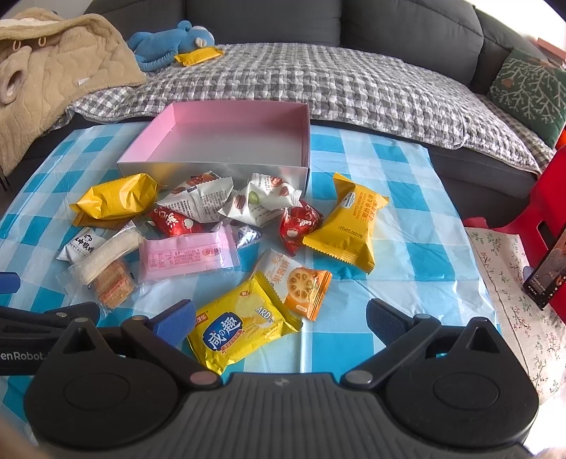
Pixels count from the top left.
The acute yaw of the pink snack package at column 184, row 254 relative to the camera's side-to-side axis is 18 degrees.
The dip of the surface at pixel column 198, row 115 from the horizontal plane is 87 degrees.
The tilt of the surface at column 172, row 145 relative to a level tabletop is 1 degree.
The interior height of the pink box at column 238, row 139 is 4.4 cm.
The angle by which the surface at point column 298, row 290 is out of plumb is 80 degrees.
